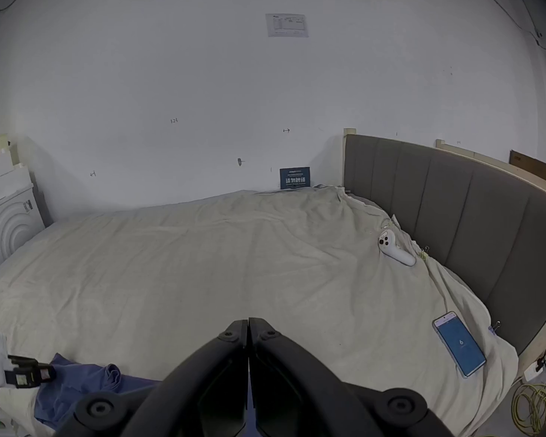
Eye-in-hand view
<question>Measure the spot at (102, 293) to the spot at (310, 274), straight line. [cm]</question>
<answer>They're about 57.1 cm apart.</answer>
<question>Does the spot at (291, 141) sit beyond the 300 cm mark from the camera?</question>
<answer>No.</answer>
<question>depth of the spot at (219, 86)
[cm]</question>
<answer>It's 96.5 cm away.</answer>
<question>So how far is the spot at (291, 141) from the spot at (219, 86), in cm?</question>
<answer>I'd say 49.3 cm.</answer>
